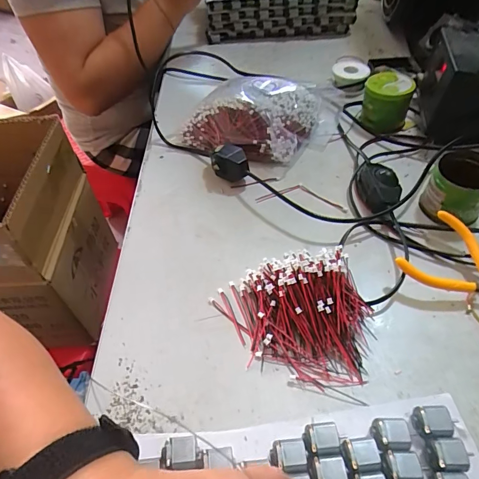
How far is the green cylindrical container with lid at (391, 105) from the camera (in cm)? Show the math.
Opposite edges: (388, 70), (388, 133)
Real span ~ 8.0 cm
Span in pixels = 133 - 70 = 63 px
Focal length ~ 380 px
Depth = focal length * real span / span in pixels = 380 * 8.0 / 63 = 48.3 cm
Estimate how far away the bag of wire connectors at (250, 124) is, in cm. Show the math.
Opposite edges: (181, 130), (335, 130)
Real span ~ 19.6 cm
Span in pixels = 335 - 181 = 154 px
Depth = focal length * real span / span in pixels = 380 * 19.6 / 154 = 48.4 cm
